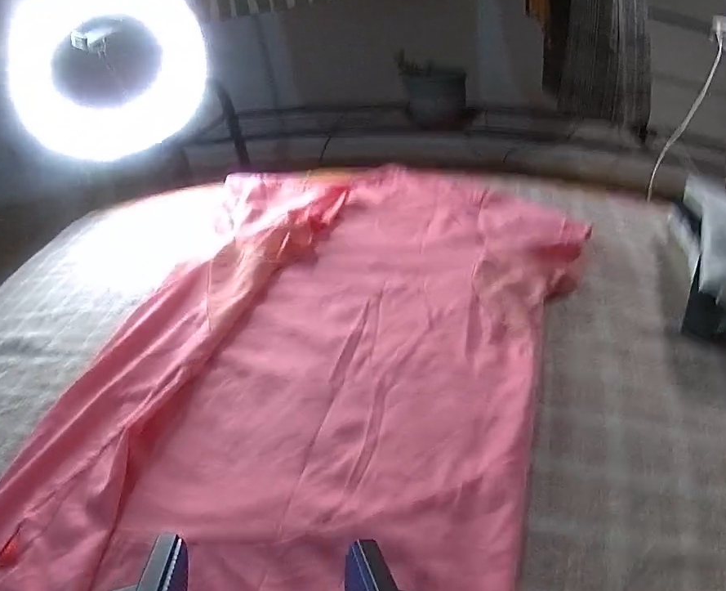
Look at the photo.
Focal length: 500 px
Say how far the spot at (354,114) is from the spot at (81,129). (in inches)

29.8

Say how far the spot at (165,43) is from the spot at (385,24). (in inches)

36.7

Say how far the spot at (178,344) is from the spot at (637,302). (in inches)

13.8

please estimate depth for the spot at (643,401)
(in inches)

10.8

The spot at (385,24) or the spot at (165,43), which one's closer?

spot at (165,43)

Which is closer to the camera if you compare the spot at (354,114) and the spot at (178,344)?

spot at (178,344)

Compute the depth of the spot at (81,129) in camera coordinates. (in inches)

23.2

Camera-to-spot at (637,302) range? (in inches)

14.1

